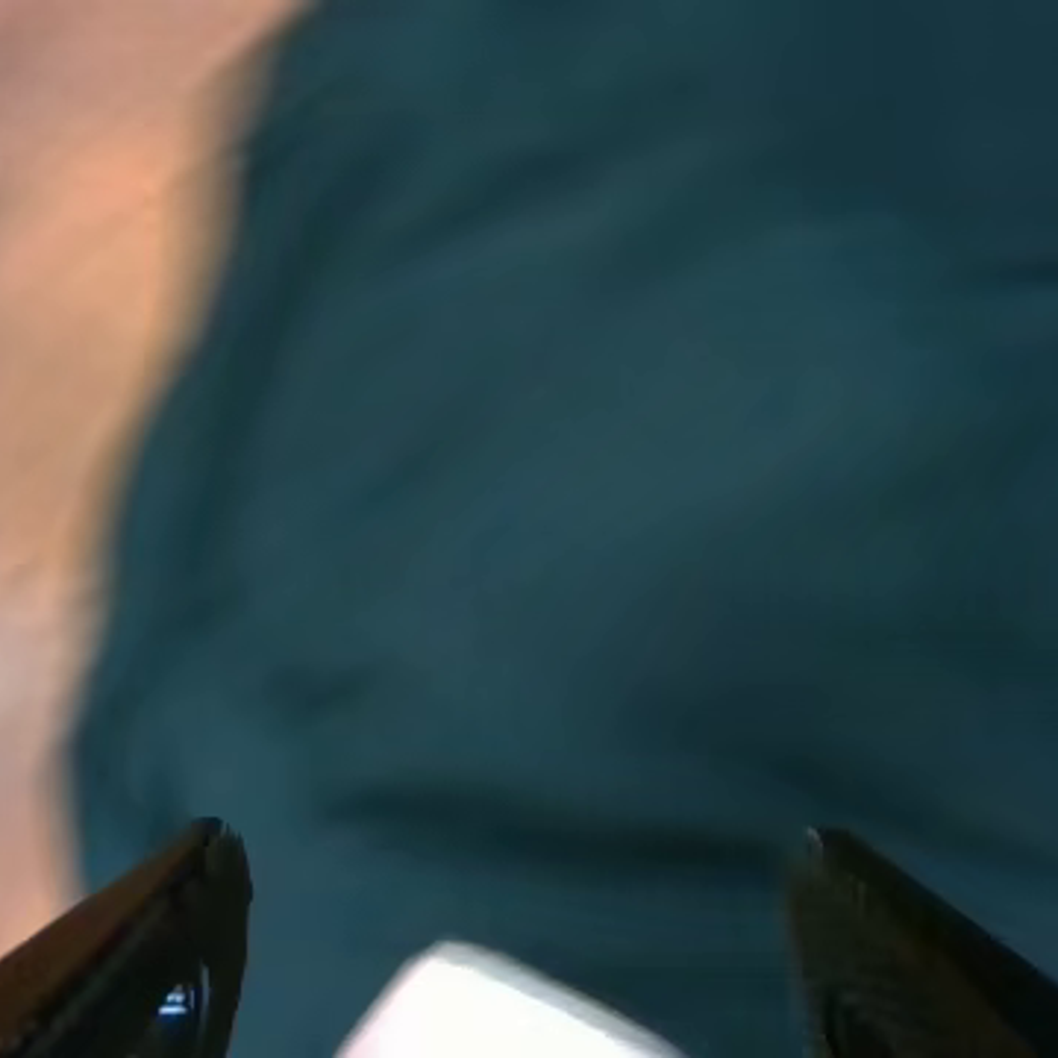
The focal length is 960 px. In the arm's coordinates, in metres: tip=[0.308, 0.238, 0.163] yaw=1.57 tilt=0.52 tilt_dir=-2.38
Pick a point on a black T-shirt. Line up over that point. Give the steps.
Black T-shirt: at (803, 430)
Going straight down, the gripper lands at: (752, 625)
Offset right in the image: about 0.011 m
Offset up in the image: about 0.052 m
Image right, in the arm's axes = (cos(yaw), sin(yaw)) = (cos(1.57), sin(1.57)) = (0.001, 1.000)
Image up, in the arm's axes = (-sin(yaw), cos(yaw)) = (-1.000, 0.001)
Move = offset right * image right + offset up * image up = 0.011 * (0.001, 1.000) + 0.052 * (-1.000, 0.001) = (-0.052, 0.011) m
Target = tip + move = (0.308, 0.238) + (-0.052, 0.011) = (0.256, 0.249) m
Distance to move = sqrt((-0.052)^2 + 0.011^2) = 0.053 m
Already lined up (within 0.02 m)? 0.053 >= 0.02, so no
